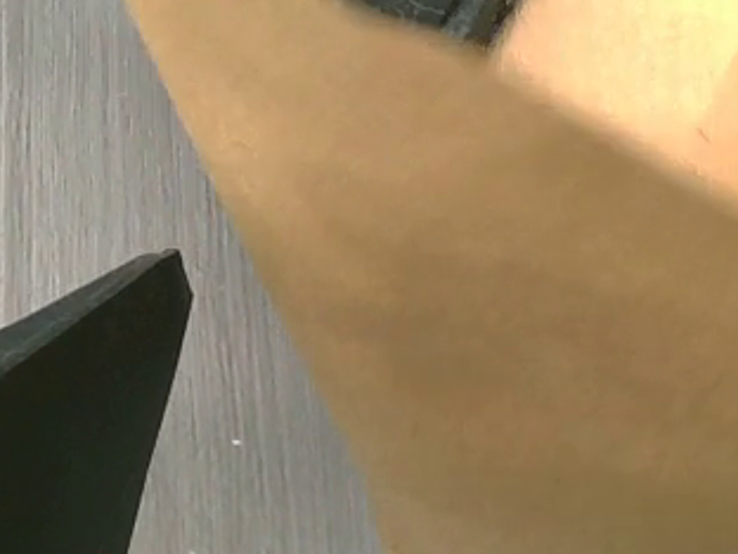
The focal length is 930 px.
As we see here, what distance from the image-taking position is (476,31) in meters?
0.13

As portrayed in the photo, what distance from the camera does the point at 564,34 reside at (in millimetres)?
120

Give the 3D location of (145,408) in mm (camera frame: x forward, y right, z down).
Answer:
(141, -32, 19)

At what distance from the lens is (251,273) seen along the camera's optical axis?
44.4 cm

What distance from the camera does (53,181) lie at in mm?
434

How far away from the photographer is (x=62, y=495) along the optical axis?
4.44 inches

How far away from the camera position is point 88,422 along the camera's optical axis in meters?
0.12

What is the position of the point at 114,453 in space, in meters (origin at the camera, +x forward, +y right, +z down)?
(0.128, -0.033, 0.023)

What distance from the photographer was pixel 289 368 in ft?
1.45

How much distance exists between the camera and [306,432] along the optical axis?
0.44m

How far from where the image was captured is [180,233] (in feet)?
1.45
